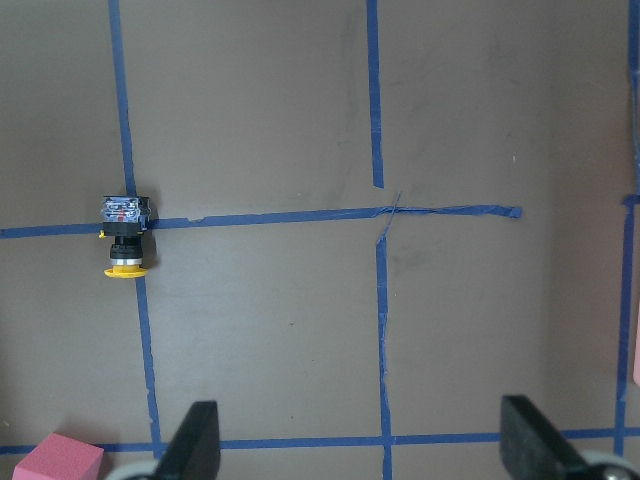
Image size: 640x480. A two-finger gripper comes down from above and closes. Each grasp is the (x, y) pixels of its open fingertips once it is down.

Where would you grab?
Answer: [[127, 188], [137, 278]]

